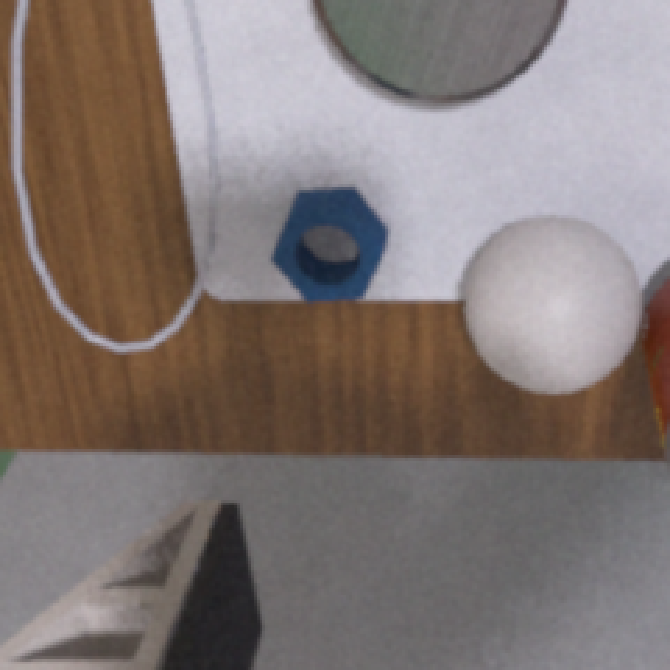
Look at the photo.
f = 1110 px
The image puts the nut seen at 325,272 at a depth of 44.7 centimeters.
From the lens, the ball seen at 554,305 is about 38.2 centimeters away.
The spot at pixel 316,328 is at a depth of 47.3 centimeters.
Relative to the camera, the spot at pixel 140,386 sits at a depth of 49.8 centimeters.
